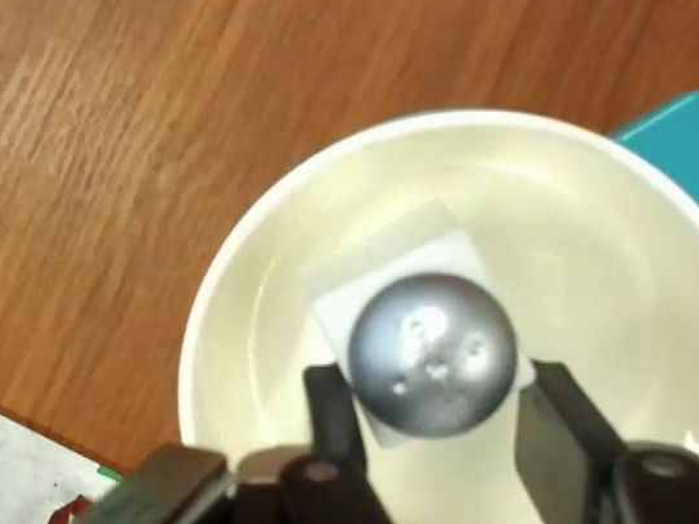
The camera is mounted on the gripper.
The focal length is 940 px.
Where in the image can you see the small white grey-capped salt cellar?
(x=436, y=355)
